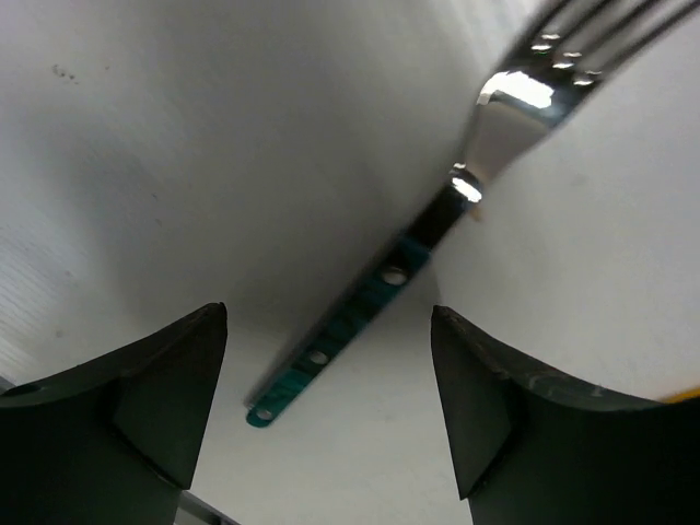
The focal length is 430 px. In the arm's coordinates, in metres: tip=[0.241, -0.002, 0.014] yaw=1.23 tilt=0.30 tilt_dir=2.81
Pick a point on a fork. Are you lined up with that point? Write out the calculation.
Fork: pixel (570, 51)
Going straight down, the gripper lands at: (326, 314)
Error right in the picture ≈ 0.062 m
Error up in the picture ≈ 0.082 m
Picture right, in the arm's axes = (cos(yaw), sin(yaw)) = (cos(1.23), sin(1.23)) = (0.334, 0.942)
Picture up, in the arm's axes = (-sin(yaw), cos(yaw)) = (-0.942, 0.334)
Move = error right × picture right + error up × picture up = 0.062 × (0.334, 0.942) + 0.082 × (-0.942, 0.334) = (-0.057, 0.086) m
Target = tip + move = (0.241, -0.002) + (-0.057, 0.086) = (0.184, 0.084) m
Length of the move = √((-0.057)² + 0.086²) = 0.103 m
Lined up (within 0.02 m)? 0.103 ≥ 0.02, so no
